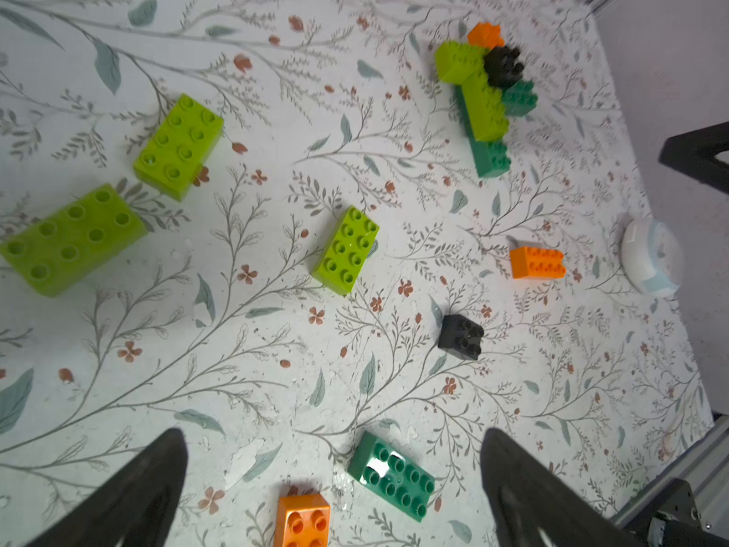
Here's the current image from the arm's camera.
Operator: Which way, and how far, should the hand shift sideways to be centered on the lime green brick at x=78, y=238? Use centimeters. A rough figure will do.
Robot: 15 centimeters to the left
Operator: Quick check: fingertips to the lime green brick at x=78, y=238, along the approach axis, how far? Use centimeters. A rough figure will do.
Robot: 11 centimeters
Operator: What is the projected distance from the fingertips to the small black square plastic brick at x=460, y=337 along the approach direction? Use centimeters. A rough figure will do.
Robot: 16 centimeters
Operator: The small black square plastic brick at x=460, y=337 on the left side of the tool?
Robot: Nope
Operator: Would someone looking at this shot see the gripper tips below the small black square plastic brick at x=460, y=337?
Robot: Yep
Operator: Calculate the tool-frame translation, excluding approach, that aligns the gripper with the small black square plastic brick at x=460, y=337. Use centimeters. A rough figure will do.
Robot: 11 centimeters to the right, 9 centimeters down
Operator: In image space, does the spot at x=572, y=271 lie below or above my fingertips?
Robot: Above
